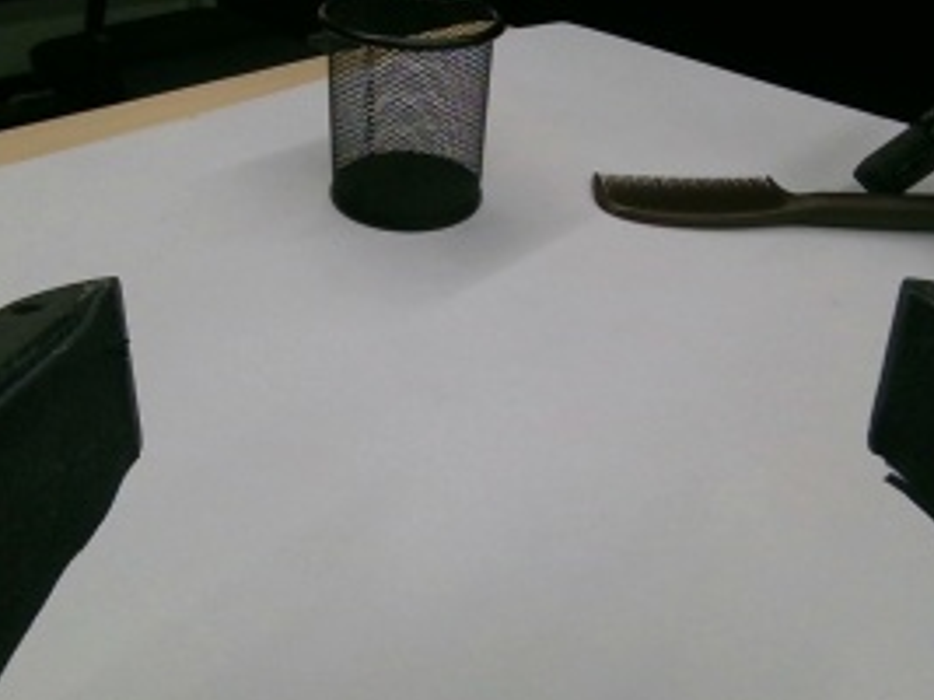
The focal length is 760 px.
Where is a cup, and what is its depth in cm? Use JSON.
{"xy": [425, 131], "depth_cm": 36.3}
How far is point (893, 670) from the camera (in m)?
0.213
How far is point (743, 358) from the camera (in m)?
0.323
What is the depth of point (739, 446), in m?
0.281
